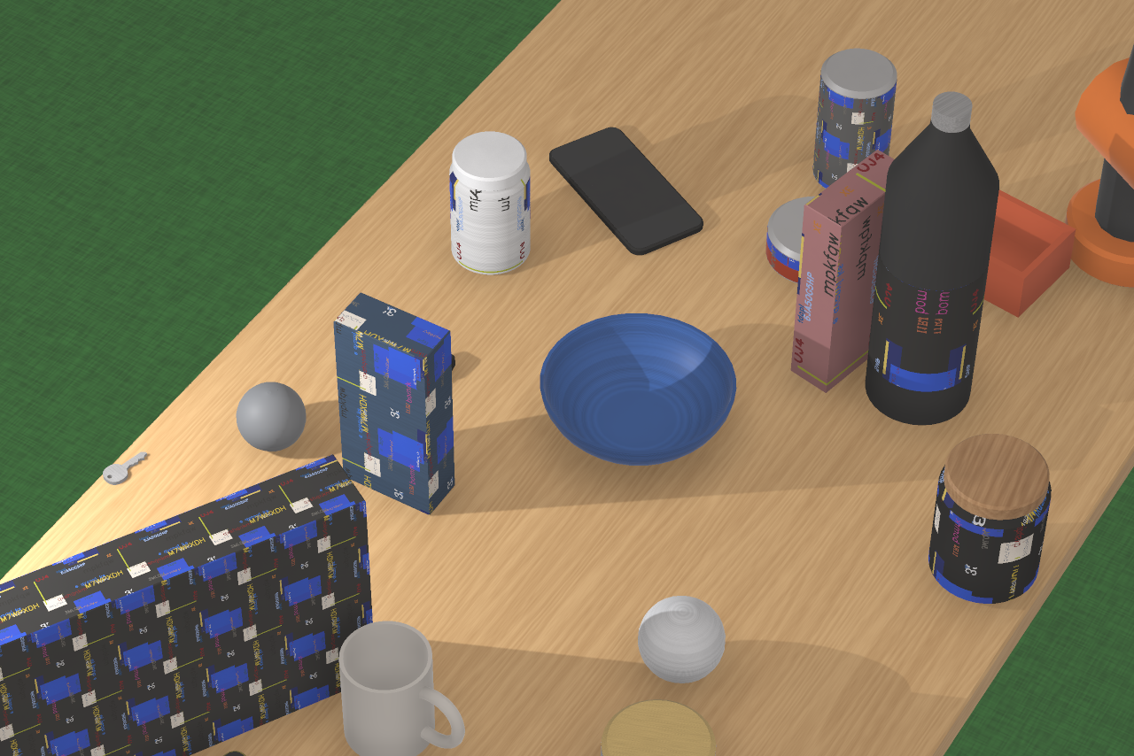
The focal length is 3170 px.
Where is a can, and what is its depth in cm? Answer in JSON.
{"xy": [852, 111], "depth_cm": 273.4}
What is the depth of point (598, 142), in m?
2.846
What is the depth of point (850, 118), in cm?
274.0
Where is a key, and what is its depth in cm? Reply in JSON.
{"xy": [120, 471], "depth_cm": 256.8}
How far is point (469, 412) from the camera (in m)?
2.622
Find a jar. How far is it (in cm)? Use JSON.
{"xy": [490, 203], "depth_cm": 266.9}
